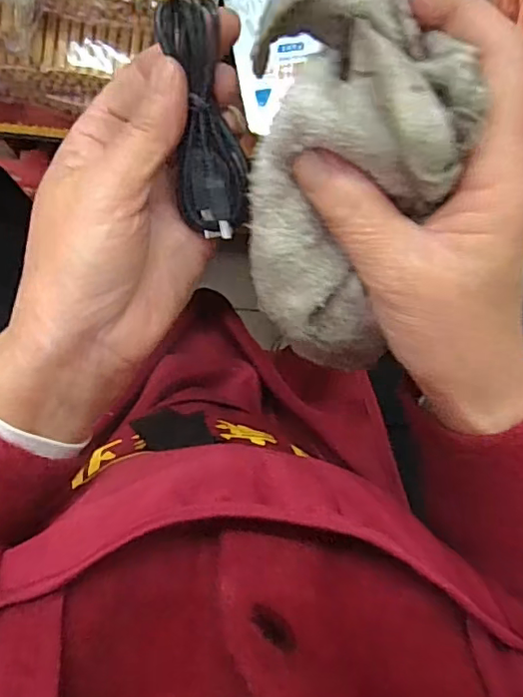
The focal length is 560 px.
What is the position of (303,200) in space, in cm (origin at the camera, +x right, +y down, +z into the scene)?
(1.5, -5.4, 21.3)

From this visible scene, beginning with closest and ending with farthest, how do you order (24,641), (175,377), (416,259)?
1. (24,641)
2. (416,259)
3. (175,377)

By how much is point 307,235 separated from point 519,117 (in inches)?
3.00

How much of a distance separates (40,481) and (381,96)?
0.657ft

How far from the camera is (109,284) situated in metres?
0.207

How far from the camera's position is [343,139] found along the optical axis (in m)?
0.185

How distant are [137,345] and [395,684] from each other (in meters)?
0.153

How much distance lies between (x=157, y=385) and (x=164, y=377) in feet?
0.047

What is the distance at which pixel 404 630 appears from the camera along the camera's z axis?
203 mm

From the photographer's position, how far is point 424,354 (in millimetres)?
215

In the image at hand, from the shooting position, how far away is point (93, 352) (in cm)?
22.0

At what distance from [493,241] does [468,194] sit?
18mm

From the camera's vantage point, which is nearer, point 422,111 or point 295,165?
point 422,111

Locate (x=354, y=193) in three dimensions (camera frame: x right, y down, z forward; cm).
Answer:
(3.1, -5.2, 19.8)

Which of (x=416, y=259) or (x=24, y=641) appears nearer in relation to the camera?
(x=24, y=641)

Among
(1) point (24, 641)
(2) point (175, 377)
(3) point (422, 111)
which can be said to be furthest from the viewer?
(2) point (175, 377)

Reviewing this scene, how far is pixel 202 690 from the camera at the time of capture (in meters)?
0.160

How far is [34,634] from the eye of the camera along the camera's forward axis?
0.517 feet

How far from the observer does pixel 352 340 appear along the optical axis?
246mm

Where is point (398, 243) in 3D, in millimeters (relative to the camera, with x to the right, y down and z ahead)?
(46, -35, 200)

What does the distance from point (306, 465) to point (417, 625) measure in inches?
2.94

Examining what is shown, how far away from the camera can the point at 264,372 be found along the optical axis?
0.554 meters
